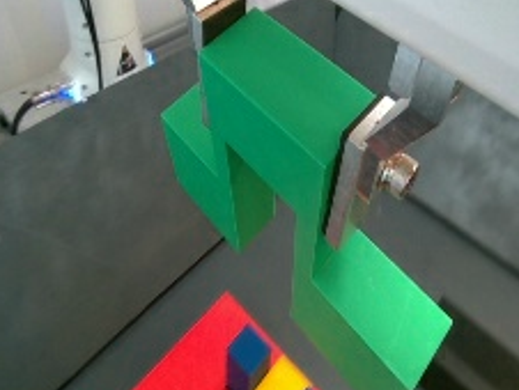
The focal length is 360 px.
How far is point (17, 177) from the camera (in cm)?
38.8
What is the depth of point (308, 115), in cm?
12.4
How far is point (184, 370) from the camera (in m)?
0.37
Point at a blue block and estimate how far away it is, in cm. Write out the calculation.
Position in the image: (249, 354)
Edge pixels: (228, 381), (265, 343)
Size in the image = √((265 - 228)² + (381 - 343)²) = 53 px
Real size ≈ 4.8 cm
Distance from the camera = focal length × real size / size in the image = 360 × 4.8 / 53 = 32.6 cm
